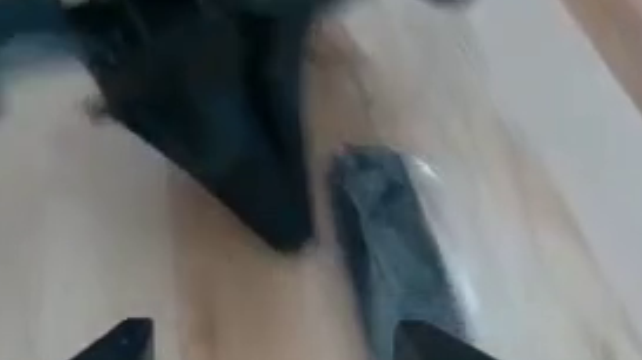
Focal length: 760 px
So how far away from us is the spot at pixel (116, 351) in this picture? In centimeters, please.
8.9 cm.
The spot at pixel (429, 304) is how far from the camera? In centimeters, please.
23.6 cm.
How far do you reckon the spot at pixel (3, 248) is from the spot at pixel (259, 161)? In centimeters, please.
9.1 cm.
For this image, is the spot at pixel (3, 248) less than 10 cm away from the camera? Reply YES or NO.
NO.
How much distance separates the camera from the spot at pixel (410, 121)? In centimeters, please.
29.6 cm.
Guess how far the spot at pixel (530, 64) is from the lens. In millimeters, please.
323 mm.
